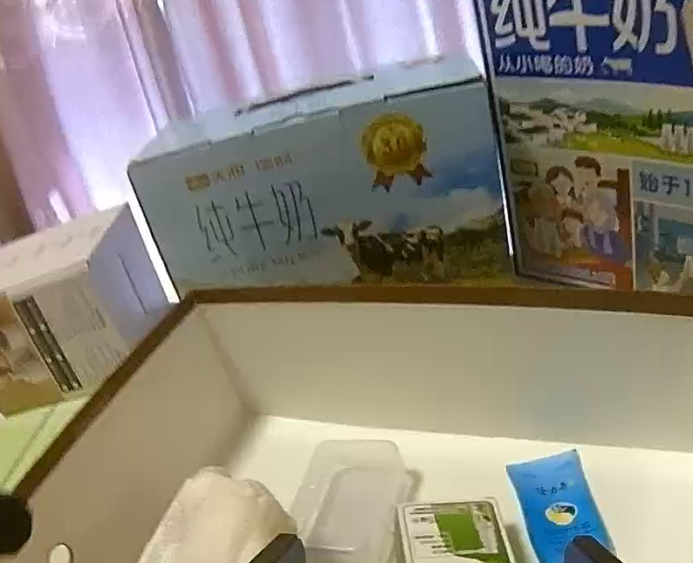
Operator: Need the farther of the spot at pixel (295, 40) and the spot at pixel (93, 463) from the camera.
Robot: the spot at pixel (295, 40)
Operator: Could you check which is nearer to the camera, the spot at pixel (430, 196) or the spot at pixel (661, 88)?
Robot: the spot at pixel (661, 88)
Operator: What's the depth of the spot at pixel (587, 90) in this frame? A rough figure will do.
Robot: ~44 cm
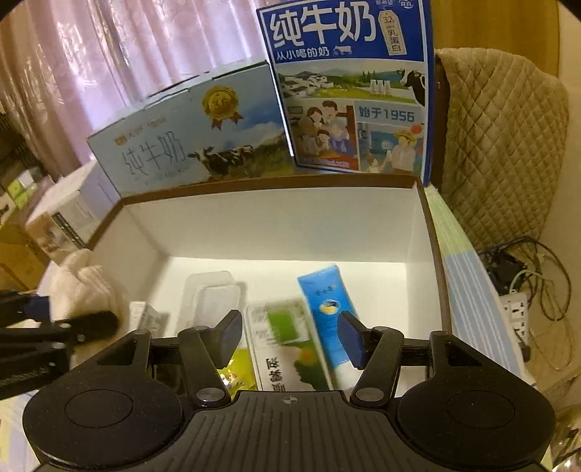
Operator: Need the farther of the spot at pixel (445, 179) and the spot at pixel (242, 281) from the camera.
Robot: the spot at pixel (445, 179)
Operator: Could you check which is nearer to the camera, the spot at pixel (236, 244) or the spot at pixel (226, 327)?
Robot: the spot at pixel (226, 327)
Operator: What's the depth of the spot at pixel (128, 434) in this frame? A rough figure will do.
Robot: ~4 cm
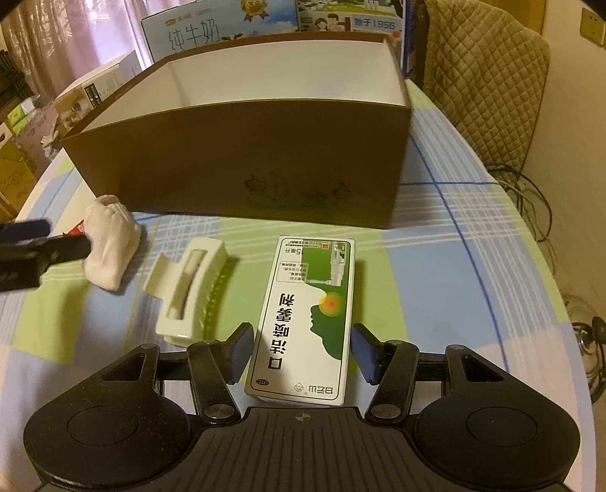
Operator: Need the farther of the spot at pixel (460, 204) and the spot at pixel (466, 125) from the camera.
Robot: the spot at pixel (466, 125)
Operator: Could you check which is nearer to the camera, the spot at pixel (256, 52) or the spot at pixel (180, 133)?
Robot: the spot at pixel (180, 133)
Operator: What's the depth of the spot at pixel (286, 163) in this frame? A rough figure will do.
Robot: ~20 cm
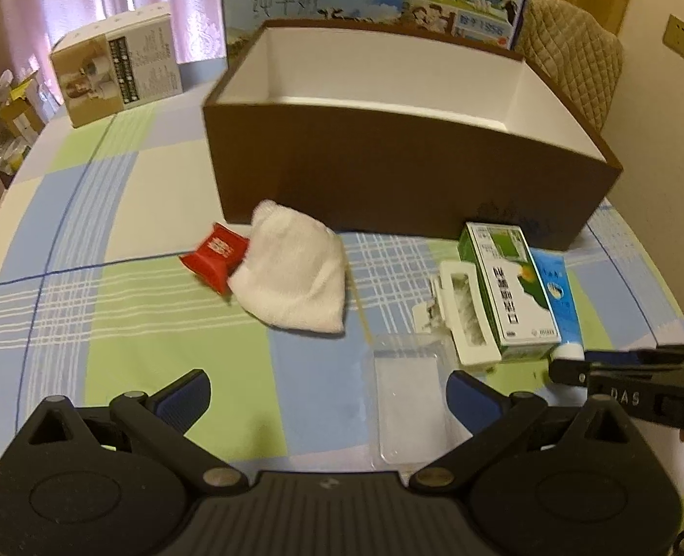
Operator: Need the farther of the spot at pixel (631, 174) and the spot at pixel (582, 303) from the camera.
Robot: the spot at pixel (631, 174)
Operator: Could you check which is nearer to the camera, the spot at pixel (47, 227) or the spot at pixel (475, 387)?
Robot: the spot at pixel (475, 387)
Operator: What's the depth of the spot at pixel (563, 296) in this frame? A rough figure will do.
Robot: ~28 cm
